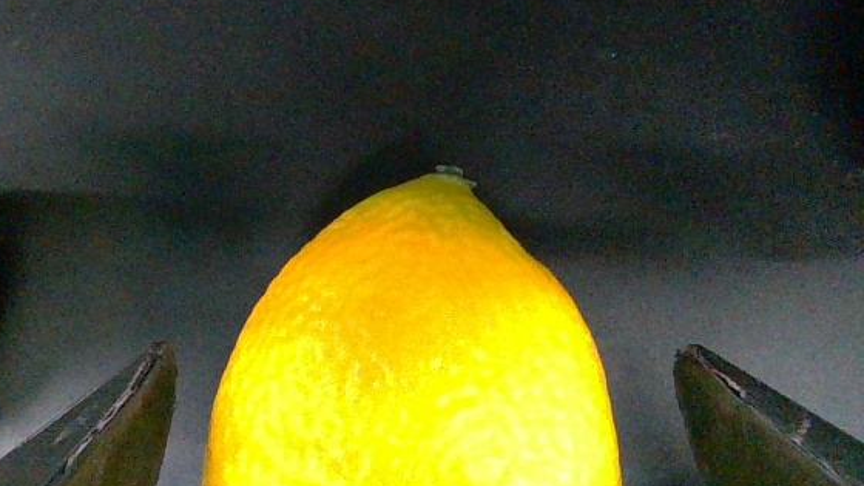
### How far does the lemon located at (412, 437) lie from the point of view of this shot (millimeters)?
74 millimetres

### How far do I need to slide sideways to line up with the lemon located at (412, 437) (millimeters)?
3 millimetres to the left

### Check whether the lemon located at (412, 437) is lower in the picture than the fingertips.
yes

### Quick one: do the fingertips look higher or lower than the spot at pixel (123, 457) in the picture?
higher

